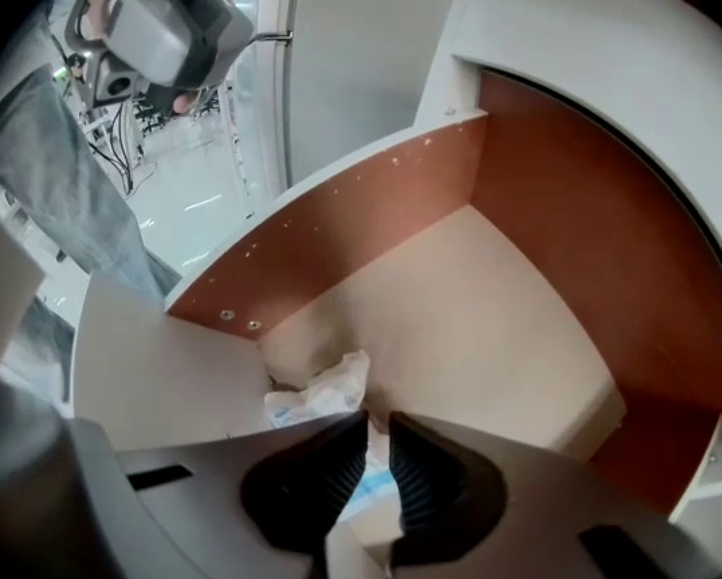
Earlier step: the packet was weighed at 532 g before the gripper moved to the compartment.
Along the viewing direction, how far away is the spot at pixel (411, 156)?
12.6 centimeters

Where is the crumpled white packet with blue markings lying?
Inside the reddish-brown-walled compartment

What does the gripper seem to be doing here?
Picking up or placing a plastic packet

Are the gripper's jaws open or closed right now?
The gripper's jaws are nearly closed, with only a narrow gap between the tips.

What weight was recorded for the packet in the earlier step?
532 g

